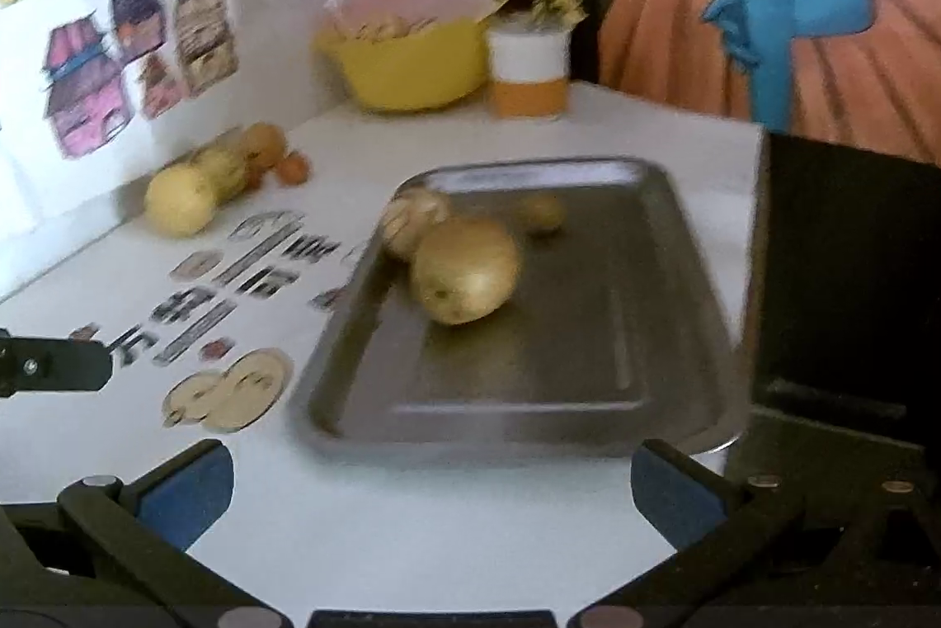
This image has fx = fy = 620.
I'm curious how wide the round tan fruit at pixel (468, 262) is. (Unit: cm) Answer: around 6.1 cm
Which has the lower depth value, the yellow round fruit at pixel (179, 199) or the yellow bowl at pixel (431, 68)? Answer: the yellow round fruit
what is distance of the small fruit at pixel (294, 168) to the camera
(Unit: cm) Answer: around 52.1 cm
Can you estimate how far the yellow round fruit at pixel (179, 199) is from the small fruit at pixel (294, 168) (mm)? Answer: around 117 mm
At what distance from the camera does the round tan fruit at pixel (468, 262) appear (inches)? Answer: around 12.4 in
